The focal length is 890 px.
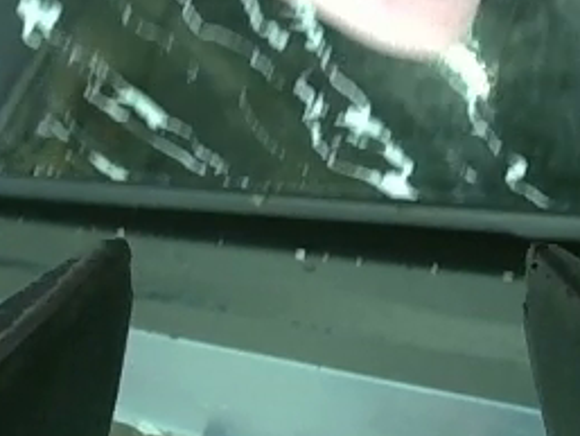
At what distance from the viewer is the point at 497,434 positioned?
1.393 feet

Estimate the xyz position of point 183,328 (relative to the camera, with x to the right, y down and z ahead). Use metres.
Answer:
(-0.051, 0.053, 0.437)

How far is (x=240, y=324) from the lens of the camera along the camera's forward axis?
39.2 cm

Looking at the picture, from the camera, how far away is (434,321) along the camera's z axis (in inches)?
11.90

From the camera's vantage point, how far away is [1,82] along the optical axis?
253mm

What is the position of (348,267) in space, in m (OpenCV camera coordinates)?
(0.019, 0.015, 0.286)

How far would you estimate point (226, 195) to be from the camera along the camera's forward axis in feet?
0.91

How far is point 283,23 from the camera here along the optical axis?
17.4 cm

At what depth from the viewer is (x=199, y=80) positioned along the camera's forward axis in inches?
8.20

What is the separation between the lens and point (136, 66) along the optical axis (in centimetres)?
21.4

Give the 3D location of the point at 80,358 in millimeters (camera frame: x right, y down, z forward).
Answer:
(-29, 19, 127)

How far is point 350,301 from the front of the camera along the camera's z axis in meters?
0.31

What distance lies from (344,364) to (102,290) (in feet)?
0.88

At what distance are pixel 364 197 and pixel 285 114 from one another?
0.04m

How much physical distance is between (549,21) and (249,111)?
0.09 m

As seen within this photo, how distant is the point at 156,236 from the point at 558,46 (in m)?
0.21

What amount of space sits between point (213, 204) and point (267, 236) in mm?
21

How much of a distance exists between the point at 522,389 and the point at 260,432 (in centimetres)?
40.1
